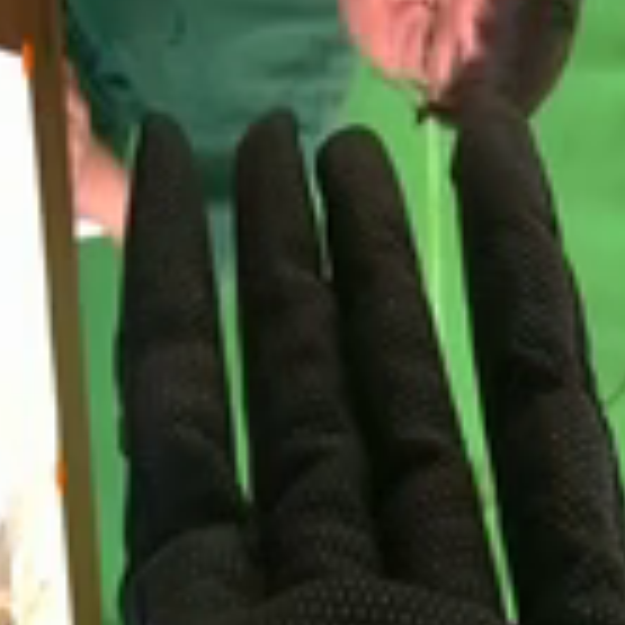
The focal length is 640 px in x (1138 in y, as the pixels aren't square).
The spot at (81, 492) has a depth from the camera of 47 cm.
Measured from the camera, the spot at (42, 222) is 43 cm away.
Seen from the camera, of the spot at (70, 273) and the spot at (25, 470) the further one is the spot at (70, 273).
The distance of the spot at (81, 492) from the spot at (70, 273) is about 9 cm.
